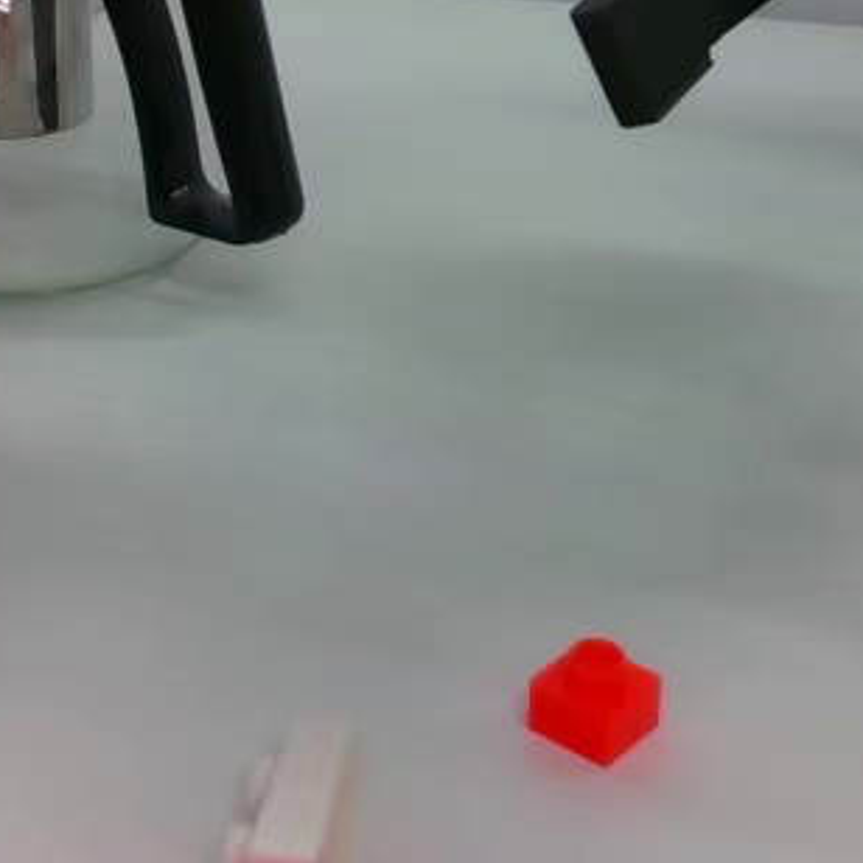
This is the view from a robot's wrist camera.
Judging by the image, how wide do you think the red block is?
18 millimetres
